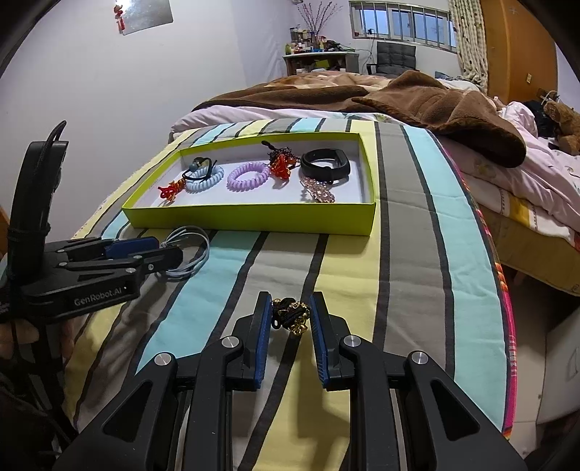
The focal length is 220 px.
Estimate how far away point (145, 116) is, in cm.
101.3
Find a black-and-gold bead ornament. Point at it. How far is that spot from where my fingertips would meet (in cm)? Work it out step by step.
Where the fingertips would meet: pixel (290, 305), depth ≈ 12.9 cm
Black-and-gold bead ornament: pixel (291, 315), depth ≈ 12.6 cm
Ahead = object depth - fingertip depth = 12.6 - 12.9 = -0.3 cm
Right of the fingertips ≈ 0.1 cm
Down from the fingertips ≈ 0.5 cm
Distance = √(ahead² + right² + down²) = √((-0.3)² + 0.1² + 0.5²) = 0.6 cm
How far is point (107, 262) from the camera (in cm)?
11.4
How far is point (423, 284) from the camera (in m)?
0.139
